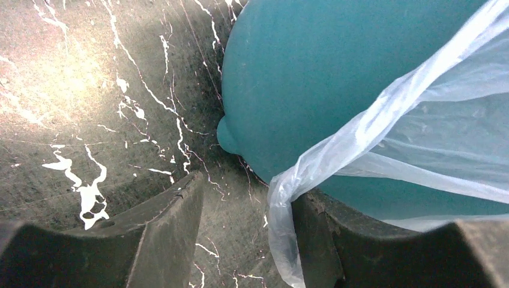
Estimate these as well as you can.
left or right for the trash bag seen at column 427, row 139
right

